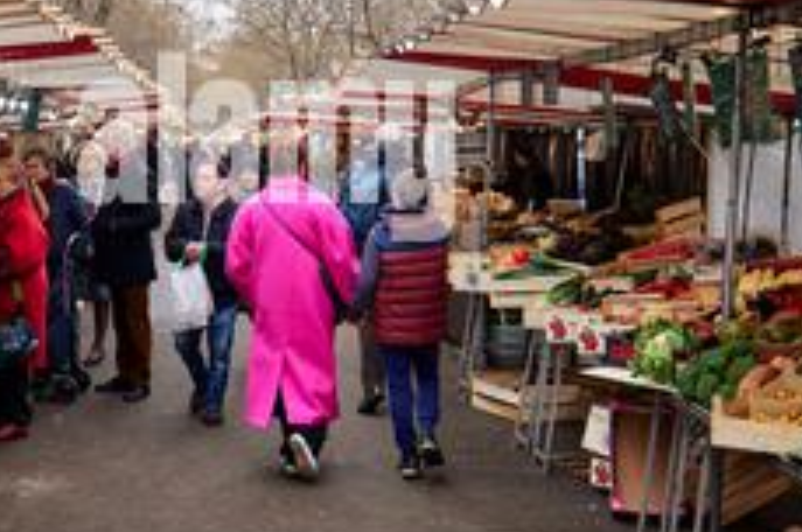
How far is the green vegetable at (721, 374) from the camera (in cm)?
505.9
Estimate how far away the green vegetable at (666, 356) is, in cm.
557.0
